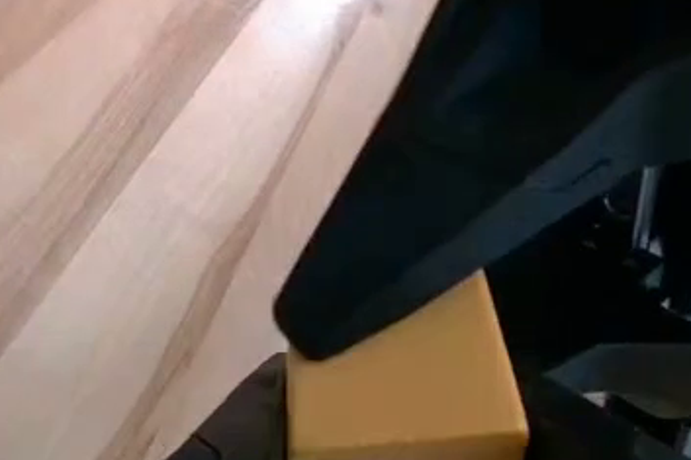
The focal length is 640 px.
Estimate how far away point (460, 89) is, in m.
0.095
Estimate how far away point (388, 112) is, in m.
0.098
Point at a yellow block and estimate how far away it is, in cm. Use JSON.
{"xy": [410, 431], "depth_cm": 8.0}
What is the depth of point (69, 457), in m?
0.162
